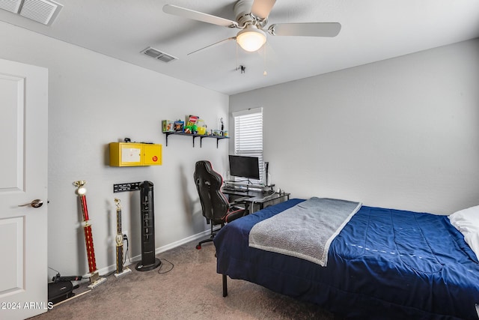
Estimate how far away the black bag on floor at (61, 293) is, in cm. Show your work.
Edges: (47, 287), (76, 287)
True span ≈ 26.7 cm
Apparent span = 76 - 47 = 29 px
Focal length ≈ 220 px
Distance from the camera = focal length × true span / apparent span = 220 × 26.7 / 29 = 202.6 cm
